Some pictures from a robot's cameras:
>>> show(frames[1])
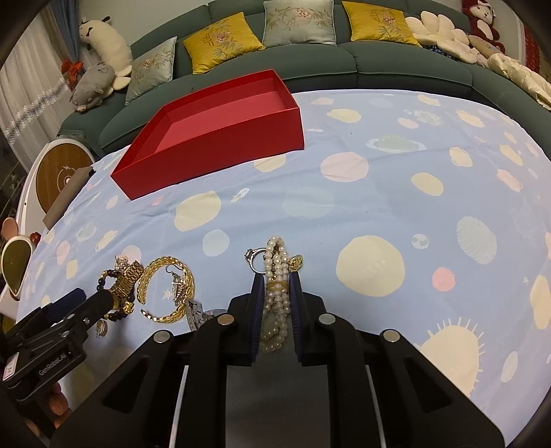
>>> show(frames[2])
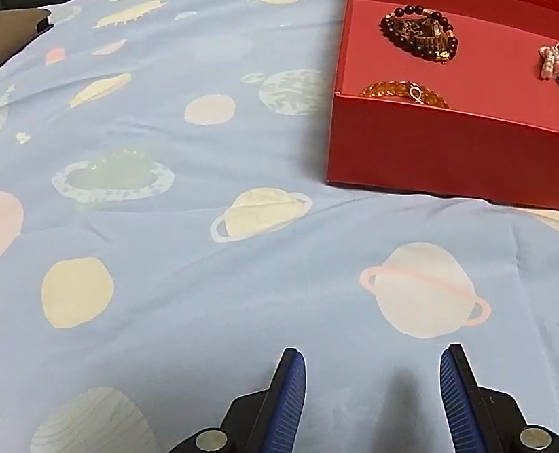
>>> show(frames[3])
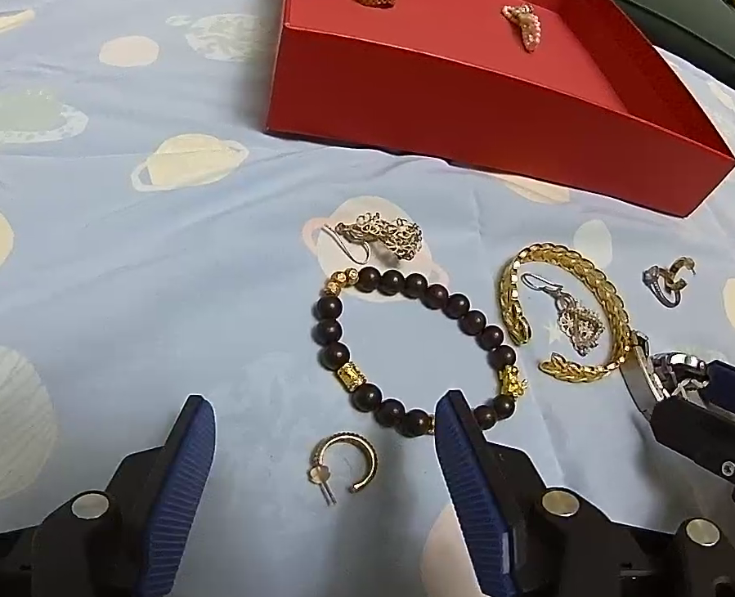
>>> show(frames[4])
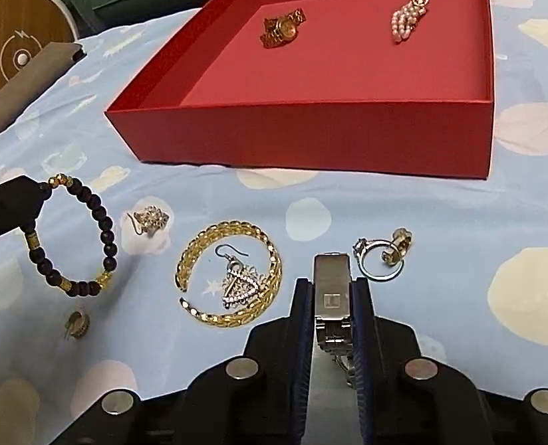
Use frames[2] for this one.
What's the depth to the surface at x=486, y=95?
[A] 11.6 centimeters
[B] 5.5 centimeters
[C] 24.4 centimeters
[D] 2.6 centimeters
C
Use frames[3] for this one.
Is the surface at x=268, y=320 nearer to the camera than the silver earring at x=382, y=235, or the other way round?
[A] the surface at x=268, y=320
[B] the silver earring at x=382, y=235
A
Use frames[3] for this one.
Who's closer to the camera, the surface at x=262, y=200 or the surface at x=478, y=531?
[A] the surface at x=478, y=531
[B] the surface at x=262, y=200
A
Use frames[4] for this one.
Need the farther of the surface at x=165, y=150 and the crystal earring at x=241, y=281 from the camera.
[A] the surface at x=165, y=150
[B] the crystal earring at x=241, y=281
A
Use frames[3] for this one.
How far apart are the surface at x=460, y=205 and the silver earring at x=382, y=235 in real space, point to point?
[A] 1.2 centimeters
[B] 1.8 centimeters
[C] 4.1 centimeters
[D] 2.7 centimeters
C
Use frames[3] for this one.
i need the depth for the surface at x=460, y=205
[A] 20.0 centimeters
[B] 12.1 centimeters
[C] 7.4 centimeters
A
